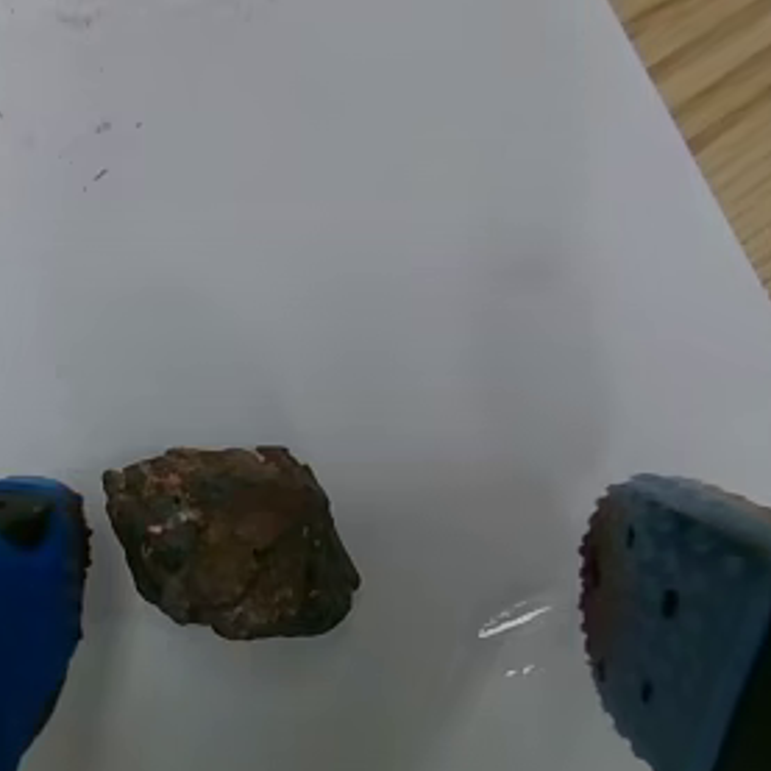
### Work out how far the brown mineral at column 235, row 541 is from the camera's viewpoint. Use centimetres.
10.5 cm

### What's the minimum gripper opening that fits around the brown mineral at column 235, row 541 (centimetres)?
2.2 cm

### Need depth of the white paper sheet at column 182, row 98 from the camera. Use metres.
0.106 m

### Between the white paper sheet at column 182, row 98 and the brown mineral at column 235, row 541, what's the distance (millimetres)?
43 mm

